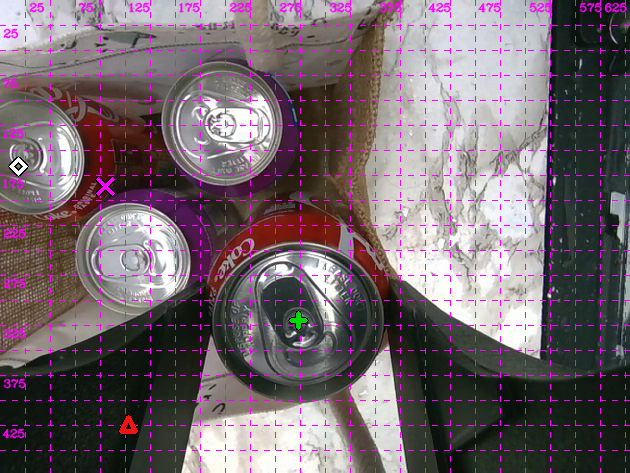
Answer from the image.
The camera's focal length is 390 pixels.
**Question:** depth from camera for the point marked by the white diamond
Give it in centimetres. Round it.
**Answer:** 17 cm

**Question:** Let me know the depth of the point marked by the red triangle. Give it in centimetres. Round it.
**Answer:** 8 cm

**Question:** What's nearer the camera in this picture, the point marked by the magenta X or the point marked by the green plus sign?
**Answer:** the point marked by the green plus sign

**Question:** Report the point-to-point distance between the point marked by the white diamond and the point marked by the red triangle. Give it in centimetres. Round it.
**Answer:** 15 cm

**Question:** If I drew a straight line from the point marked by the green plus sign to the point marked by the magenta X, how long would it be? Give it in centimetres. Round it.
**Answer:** 13 cm

